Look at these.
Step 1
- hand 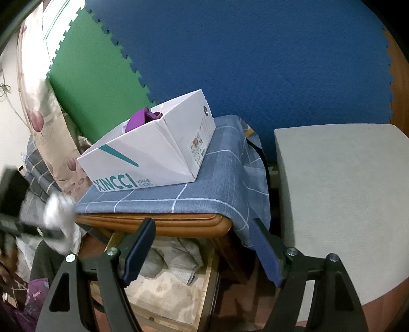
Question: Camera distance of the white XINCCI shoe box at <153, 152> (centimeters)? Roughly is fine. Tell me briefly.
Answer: Close to 24 cm.

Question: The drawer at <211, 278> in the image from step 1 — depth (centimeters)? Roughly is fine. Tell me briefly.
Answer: Roughly 28 cm from the viewpoint.

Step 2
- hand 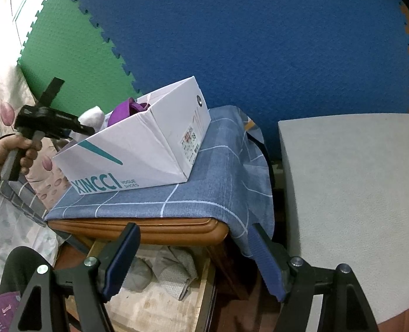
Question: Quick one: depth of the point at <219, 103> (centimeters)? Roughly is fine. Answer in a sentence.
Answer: The point at <219, 103> sits about 53 cm away.

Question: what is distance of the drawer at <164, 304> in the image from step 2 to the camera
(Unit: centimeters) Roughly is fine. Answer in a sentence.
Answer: I'd say 32 cm.

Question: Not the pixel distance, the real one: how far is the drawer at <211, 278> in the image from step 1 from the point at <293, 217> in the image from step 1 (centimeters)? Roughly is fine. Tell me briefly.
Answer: Looks like 21 cm.

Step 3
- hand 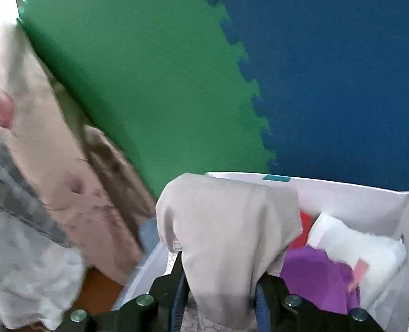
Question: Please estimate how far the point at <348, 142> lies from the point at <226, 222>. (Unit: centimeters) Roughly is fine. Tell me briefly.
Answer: About 32 cm apart.

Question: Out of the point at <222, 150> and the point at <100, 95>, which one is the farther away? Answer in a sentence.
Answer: The point at <100, 95> lies farther out.

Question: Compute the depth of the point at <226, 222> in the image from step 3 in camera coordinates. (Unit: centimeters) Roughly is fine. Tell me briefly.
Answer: Roughly 10 cm.

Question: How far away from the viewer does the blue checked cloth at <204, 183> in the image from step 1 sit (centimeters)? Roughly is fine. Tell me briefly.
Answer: Maybe 24 cm.

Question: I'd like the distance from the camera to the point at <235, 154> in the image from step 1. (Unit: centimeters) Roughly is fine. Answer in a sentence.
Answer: I'd say 31 cm.

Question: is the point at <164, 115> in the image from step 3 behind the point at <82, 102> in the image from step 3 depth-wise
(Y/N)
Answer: N.

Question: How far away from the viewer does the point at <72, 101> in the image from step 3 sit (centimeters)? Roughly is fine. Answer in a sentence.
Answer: The point at <72, 101> in the image from step 3 sits about 67 cm away.

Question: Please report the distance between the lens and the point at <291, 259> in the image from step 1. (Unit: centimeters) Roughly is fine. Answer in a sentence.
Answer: I'd estimate 7 cm.

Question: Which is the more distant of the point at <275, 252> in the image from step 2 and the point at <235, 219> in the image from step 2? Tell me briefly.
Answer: The point at <235, 219> in the image from step 2.

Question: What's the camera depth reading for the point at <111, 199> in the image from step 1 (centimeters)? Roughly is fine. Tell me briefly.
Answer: 30 cm, roughly.

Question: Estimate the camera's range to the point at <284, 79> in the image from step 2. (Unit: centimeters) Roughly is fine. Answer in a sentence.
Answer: I'd estimate 43 cm.

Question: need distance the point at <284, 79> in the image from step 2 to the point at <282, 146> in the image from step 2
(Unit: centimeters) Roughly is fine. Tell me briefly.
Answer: Estimated: 22 cm.

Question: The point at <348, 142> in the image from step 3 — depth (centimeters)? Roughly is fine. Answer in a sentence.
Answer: It's 31 cm away.

